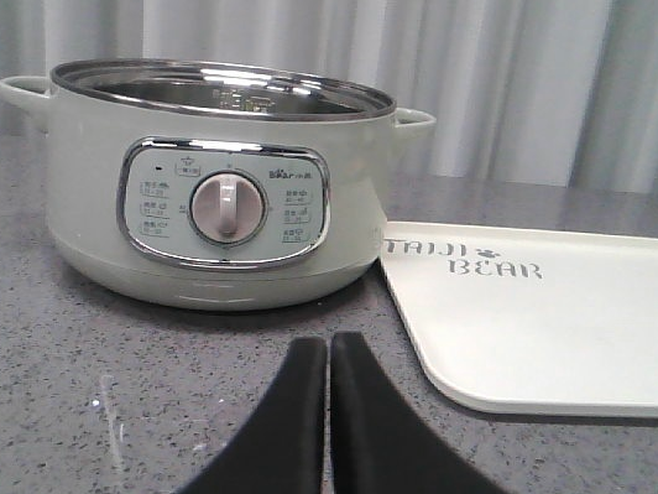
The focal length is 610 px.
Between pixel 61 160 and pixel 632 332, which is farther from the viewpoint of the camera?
pixel 632 332

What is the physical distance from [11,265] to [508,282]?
36.0 centimetres

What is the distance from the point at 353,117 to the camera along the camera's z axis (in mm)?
357

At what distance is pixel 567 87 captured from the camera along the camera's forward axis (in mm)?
774

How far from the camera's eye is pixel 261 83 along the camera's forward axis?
528 millimetres

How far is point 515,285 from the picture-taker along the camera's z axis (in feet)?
1.55

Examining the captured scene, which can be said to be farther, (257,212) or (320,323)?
(320,323)

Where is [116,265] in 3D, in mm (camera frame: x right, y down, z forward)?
(-122, 11, 354)

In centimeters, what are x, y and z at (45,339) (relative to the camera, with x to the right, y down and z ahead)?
(-15.7, 5.1, 34.4)

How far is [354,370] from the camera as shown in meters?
0.10

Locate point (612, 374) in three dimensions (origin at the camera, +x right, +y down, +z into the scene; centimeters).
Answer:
(16.3, 7.3, 36.1)

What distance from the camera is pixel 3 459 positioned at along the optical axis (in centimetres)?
26.0

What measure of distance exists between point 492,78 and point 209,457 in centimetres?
65.0

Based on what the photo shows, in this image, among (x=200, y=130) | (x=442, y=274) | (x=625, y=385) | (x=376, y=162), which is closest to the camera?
(x=200, y=130)

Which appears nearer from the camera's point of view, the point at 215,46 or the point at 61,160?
the point at 61,160

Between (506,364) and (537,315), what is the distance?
0.276 feet

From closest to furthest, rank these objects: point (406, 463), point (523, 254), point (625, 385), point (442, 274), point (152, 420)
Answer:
point (406, 463) → point (152, 420) → point (625, 385) → point (442, 274) → point (523, 254)

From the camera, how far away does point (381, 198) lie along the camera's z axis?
1.354 ft

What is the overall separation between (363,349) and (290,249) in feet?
0.80

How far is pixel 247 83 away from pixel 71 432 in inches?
13.30

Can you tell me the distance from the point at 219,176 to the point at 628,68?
26.40 inches

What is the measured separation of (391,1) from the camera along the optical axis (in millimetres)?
730

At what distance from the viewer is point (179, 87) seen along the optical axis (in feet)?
1.67
